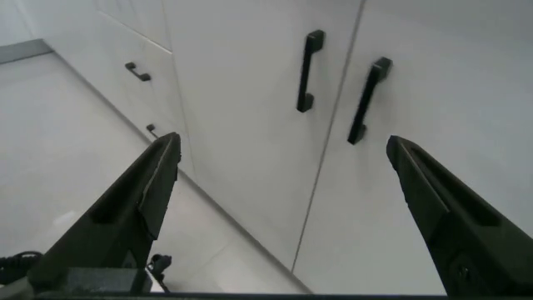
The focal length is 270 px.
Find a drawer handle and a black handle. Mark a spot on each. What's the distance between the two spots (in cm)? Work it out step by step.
Drawer handle: at (151, 127), depth ≈ 88.3 cm
Black handle: at (381, 66), depth ≈ 27.0 cm
Difference across the image ≈ 48.7 cm
Depth difference = 88.3 − 27.0 = 61.3 cm
Distance = √(difference across the image² + depth difference²) = √(48.7² + 61.3²) = 78.3 cm
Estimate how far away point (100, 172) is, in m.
1.031
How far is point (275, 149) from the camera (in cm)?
46.9
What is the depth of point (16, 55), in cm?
155.6
